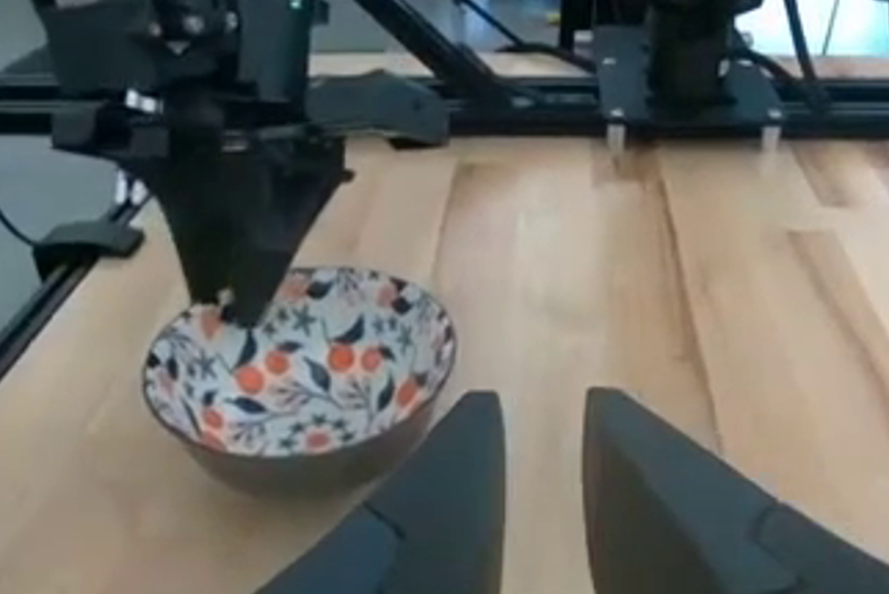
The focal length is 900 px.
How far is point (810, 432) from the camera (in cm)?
38.0
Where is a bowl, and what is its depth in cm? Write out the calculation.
Position in the image: (291, 396)
Edge pixels: (144, 381), (445, 381)
Size in the image = 445 − 144 = 301 px
True size ≈ 11.8 cm
Distance = focal length × true size / size in the image = 900 × 11.8 / 301 = 35.3 cm
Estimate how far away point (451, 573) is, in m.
0.063
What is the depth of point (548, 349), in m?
0.434
